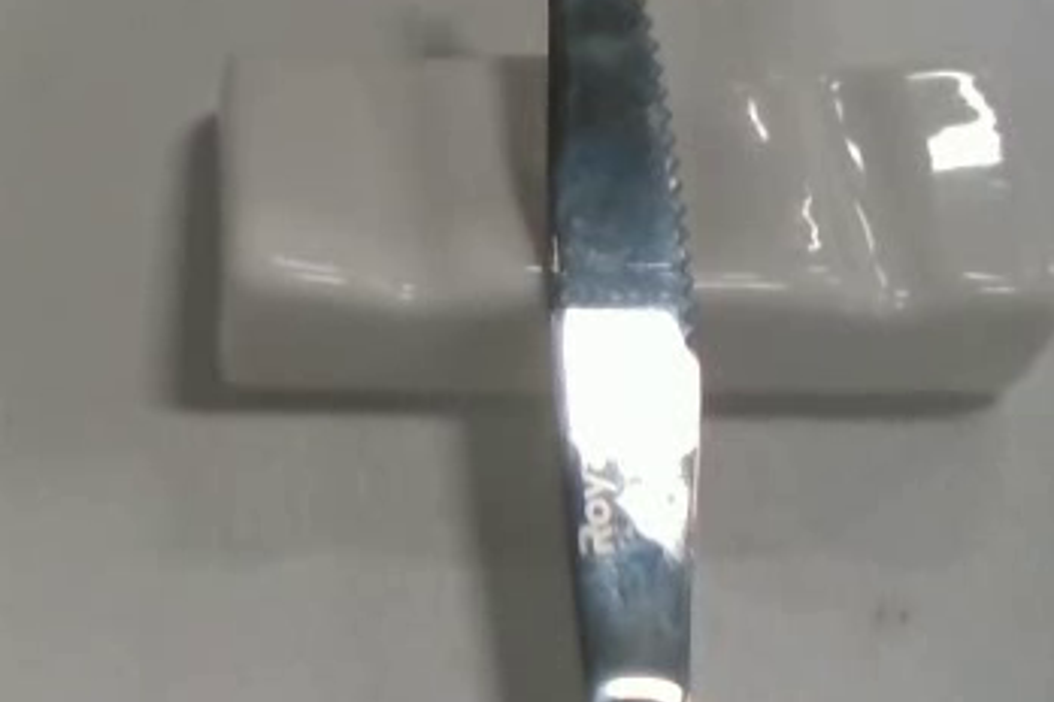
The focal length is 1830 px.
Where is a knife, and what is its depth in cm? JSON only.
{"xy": [619, 243], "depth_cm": 22.4}
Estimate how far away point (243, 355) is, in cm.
22.9
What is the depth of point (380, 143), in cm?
23.1
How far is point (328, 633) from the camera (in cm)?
22.5
